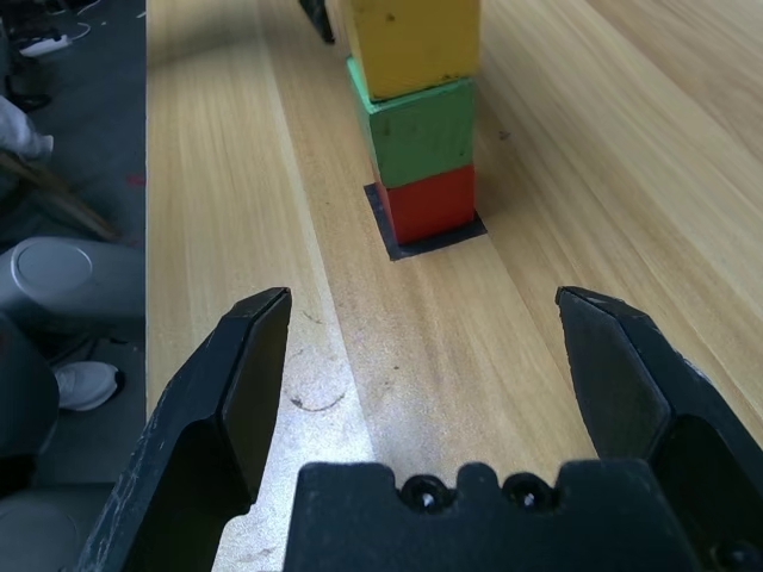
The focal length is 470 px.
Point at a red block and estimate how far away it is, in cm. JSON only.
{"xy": [427, 207], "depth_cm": 21.1}
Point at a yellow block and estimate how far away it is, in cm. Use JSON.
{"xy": [409, 44], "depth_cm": 15.5}
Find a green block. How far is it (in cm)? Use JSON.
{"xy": [417, 134], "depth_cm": 17.9}
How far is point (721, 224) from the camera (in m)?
0.20
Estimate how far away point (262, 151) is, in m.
0.28
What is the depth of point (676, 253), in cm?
20.0
